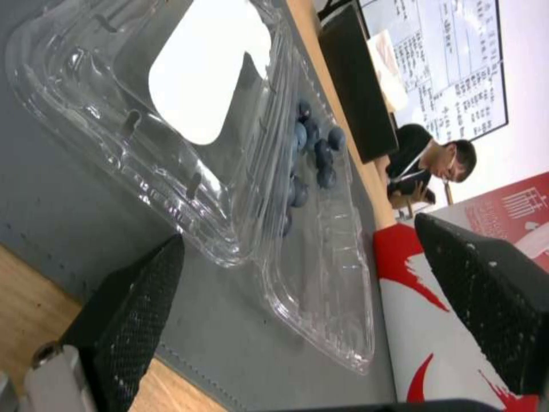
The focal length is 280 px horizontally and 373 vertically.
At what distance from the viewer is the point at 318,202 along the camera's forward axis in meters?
0.274

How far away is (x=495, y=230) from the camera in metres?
0.357

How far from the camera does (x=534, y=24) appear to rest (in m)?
2.025

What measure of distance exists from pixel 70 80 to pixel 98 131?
0.015m

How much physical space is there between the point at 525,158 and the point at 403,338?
311.1cm

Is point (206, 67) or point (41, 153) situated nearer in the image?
point (41, 153)

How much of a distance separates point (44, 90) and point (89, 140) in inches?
0.64

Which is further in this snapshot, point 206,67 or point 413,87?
point 413,87

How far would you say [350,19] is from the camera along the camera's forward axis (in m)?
0.498

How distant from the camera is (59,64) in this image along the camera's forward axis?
94 millimetres

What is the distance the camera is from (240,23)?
15.9 cm

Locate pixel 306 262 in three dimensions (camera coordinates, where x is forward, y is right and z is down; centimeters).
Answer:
(22.0, 2.6, 3.2)

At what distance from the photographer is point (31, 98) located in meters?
0.084

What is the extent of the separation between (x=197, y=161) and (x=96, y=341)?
0.083m

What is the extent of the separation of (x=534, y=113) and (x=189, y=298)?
126.98 inches

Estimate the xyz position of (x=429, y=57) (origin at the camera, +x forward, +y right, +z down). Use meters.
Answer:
(2.248, 1.265, -0.923)

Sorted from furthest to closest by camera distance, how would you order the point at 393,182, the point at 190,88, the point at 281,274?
1. the point at 393,182
2. the point at 281,274
3. the point at 190,88

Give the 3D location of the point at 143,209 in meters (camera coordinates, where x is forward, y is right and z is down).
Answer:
(0.108, -0.051, 0.000)

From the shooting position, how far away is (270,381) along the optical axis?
0.146 meters

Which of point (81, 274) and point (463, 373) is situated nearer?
point (81, 274)

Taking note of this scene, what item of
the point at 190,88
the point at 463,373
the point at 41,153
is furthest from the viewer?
the point at 463,373

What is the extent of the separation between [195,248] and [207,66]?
6.2 cm

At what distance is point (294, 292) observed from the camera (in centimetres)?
19.2
